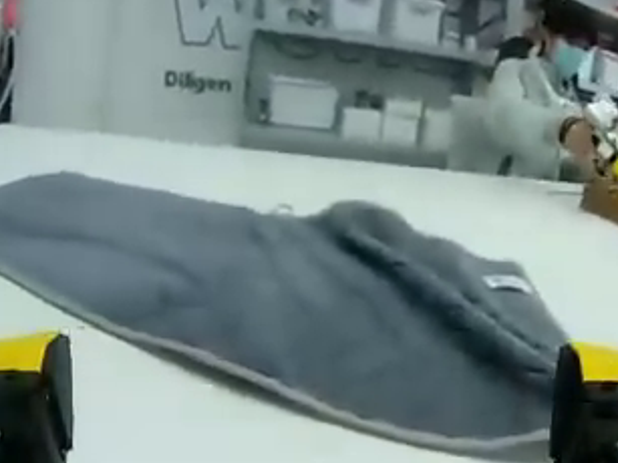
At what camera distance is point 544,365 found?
0.792 ft

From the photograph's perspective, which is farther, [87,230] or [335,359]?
[87,230]

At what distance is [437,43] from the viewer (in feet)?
6.905

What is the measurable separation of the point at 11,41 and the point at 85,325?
2.805 m

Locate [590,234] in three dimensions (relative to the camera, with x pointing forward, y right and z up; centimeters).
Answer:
(64.1, 50.0, -2.8)

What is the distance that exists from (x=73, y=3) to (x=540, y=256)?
2915 mm

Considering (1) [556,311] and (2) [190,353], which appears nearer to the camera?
(2) [190,353]

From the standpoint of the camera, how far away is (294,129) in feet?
7.529

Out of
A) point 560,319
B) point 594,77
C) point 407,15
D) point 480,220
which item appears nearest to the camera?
point 560,319

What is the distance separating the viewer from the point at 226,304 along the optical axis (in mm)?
322

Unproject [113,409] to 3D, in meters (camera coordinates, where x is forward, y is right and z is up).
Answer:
(0.202, -0.104, -0.103)

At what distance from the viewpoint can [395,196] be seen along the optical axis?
79.5cm

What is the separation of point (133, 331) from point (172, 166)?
0.600 meters

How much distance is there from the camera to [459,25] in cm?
261.9

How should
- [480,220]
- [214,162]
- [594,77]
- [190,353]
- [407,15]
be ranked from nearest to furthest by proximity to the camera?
[190,353]
[480,220]
[214,162]
[407,15]
[594,77]

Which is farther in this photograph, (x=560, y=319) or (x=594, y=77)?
(x=594, y=77)

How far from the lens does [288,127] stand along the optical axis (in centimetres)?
232.2

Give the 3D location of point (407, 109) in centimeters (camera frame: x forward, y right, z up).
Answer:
(245.4, 60.4, 72.5)

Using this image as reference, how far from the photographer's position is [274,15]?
6.847 feet

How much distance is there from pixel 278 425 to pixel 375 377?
6.9 cm

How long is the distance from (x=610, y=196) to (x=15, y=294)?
1.034m

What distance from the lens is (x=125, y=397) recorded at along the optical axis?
0.214 meters

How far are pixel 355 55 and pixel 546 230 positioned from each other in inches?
91.11
